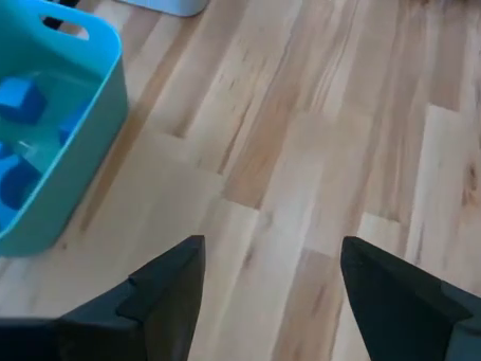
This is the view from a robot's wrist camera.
Which side of the image centre has room free of the teal bin near (71, 64), right or left? Right
If the gripper's lateral error is its position minus the blue block near (17, 100)'s, with leftward positive in the camera view, is that error negative or positive? Negative
For the shortest reach from an image edge to the blue block near (17, 100), should the arm enter from the left or right edge? Left
